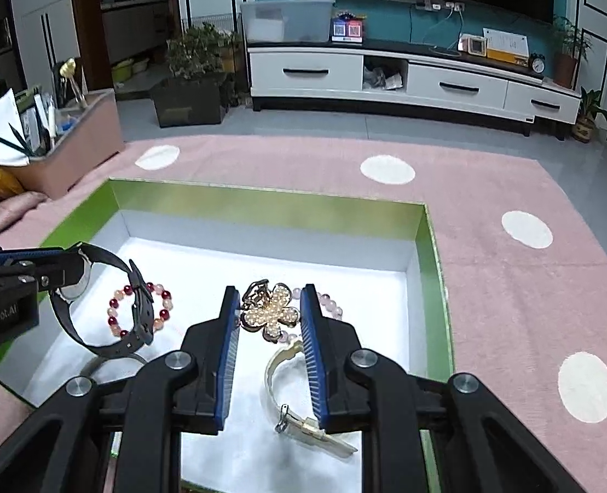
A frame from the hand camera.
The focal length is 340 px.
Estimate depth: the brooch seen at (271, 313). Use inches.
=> 5.0 inches, roughly.
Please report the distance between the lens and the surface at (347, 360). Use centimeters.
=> 7.9 centimeters from the camera.
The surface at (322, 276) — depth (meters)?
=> Close to 0.281 meters.
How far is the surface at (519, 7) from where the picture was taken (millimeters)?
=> 1308 millimeters, roughly.
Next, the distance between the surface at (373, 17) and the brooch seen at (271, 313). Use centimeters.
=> Approximately 202.3 centimeters.
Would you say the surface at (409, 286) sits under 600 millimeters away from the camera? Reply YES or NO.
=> YES
